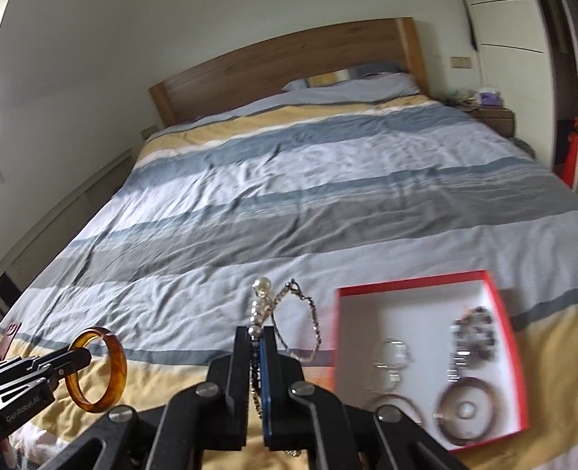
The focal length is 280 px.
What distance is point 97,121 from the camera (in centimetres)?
165.4

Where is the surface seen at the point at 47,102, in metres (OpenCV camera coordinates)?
(-1.551, -0.956, 1.191)

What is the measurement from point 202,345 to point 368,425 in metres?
0.343

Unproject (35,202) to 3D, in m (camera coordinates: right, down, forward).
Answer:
(-1.465, -0.241, 1.140)

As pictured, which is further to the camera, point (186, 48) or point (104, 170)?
point (104, 170)

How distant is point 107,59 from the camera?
152.0cm

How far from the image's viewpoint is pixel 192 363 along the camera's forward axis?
0.337 m

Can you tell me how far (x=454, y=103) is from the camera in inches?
56.15

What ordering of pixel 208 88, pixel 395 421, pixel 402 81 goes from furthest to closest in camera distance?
pixel 208 88, pixel 402 81, pixel 395 421

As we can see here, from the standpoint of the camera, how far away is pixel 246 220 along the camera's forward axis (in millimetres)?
620

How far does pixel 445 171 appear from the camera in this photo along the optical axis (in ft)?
1.948

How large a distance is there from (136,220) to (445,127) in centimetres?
111.0

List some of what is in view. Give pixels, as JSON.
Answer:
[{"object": "nightstand", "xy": [492, 113]}, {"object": "bangle", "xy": [118, 364]}, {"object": "red box", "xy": [515, 351]}]

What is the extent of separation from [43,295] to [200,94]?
161.0cm

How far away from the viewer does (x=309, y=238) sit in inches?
20.00

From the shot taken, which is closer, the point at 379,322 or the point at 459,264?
the point at 379,322

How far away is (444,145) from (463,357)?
68.0 cm

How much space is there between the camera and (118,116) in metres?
1.827
